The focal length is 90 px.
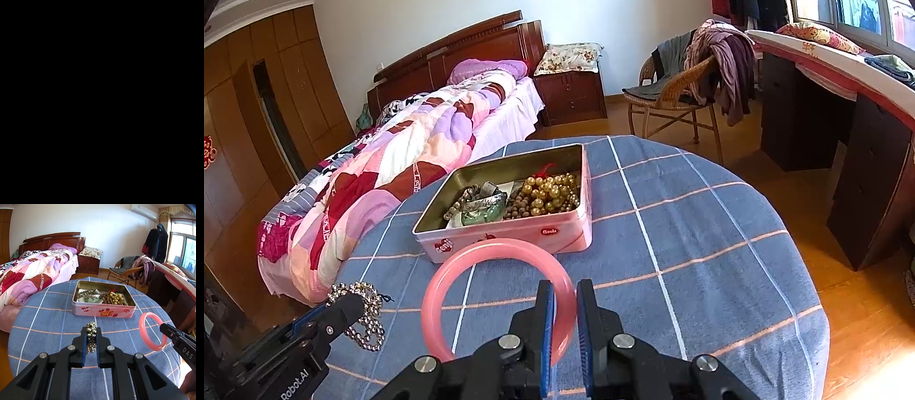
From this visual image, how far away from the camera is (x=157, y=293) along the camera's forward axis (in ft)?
4.52

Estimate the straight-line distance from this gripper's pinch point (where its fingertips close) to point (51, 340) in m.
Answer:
0.13

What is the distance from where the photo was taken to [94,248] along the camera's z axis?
2.02m

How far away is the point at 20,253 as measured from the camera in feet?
5.54

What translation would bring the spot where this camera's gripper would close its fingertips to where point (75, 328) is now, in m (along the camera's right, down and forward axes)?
(-0.050, 0.028, 0.104)

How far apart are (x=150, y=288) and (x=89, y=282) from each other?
63.21 inches

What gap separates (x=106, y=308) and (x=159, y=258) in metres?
2.26

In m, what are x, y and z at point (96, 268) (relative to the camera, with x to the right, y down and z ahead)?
(-0.028, -0.809, 2.098)

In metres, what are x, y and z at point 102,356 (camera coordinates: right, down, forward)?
(0.005, 0.045, 0.067)

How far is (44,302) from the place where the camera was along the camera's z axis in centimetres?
28.1

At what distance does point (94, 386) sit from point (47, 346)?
0.13 metres

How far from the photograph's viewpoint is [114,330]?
24.3cm

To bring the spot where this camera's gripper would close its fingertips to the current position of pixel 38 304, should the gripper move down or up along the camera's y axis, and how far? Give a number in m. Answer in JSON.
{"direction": "up", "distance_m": 0.034}

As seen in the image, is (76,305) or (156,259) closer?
(76,305)

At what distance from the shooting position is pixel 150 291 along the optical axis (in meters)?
1.57

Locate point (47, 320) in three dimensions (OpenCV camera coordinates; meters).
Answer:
(-0.142, 0.051, 0.230)

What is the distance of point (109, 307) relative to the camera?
0.26m

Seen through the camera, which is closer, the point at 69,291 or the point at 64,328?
the point at 64,328

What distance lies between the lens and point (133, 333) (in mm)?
244

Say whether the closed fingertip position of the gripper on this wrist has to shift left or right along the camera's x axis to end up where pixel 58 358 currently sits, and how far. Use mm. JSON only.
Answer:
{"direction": "left", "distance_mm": 19}

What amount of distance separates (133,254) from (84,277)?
154.5 cm

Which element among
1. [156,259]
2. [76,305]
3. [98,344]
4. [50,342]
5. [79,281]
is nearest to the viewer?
[98,344]

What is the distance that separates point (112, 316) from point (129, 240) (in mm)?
2555

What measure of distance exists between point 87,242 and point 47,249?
103.9 centimetres

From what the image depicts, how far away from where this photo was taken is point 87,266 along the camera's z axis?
2.07 m

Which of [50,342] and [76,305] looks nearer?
[50,342]

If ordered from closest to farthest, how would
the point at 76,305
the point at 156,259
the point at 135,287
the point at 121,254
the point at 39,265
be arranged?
1. the point at 76,305
2. the point at 39,265
3. the point at 135,287
4. the point at 156,259
5. the point at 121,254
